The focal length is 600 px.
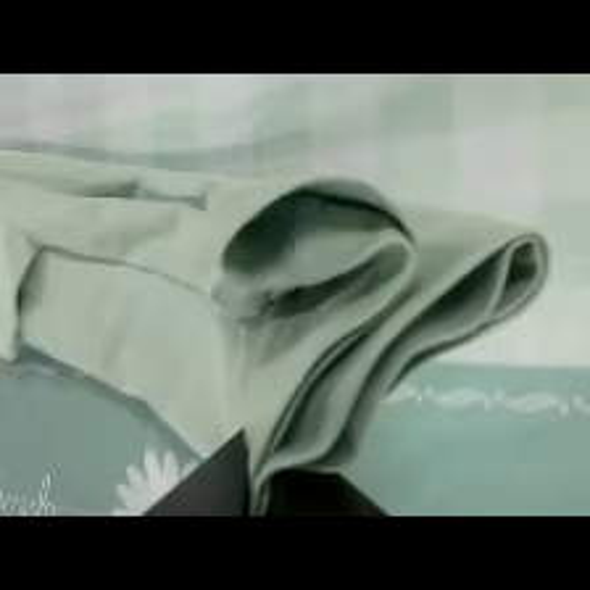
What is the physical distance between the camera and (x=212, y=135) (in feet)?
1.230

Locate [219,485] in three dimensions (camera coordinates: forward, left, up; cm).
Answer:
(14.6, 0.9, -3.8)

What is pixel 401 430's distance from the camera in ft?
1.089

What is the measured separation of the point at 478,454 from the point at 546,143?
0.510 feet

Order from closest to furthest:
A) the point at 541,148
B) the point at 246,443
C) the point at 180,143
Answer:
the point at 246,443, the point at 541,148, the point at 180,143

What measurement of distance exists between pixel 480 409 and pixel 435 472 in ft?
0.142

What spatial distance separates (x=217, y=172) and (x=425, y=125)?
13.0 centimetres

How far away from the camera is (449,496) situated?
0.322 metres

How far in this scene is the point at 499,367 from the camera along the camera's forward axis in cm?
30.3

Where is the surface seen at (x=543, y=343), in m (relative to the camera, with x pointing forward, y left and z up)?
(0.292, -0.139, -0.008)

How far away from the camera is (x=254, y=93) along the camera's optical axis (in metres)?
0.355

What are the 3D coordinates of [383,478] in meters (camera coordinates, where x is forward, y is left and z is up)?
(0.339, -0.071, -0.084)

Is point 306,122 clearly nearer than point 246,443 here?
No

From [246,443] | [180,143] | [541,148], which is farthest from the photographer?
[180,143]

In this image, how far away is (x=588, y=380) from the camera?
0.930 feet

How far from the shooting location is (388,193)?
12.62 inches

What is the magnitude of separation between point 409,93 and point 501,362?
0.144 meters

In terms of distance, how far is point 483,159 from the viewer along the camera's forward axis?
0.963ft

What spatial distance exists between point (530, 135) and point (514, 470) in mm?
163

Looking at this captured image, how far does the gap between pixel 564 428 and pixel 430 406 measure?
2.51 inches

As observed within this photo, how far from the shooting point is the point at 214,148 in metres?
0.375

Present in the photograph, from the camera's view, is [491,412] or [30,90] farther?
[30,90]
